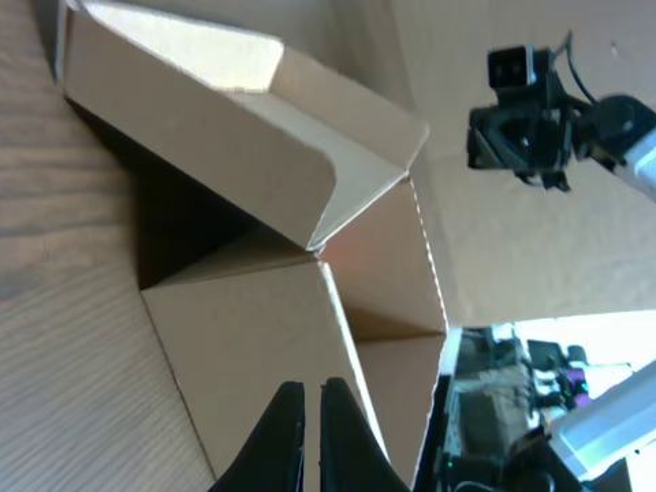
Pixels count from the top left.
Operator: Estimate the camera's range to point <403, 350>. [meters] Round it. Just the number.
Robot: 0.36
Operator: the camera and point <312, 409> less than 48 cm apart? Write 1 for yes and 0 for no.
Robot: 1
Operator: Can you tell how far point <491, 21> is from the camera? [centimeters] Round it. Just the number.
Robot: 87
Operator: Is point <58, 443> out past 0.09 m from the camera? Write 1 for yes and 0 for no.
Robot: 1
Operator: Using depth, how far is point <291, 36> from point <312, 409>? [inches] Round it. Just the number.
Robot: 15
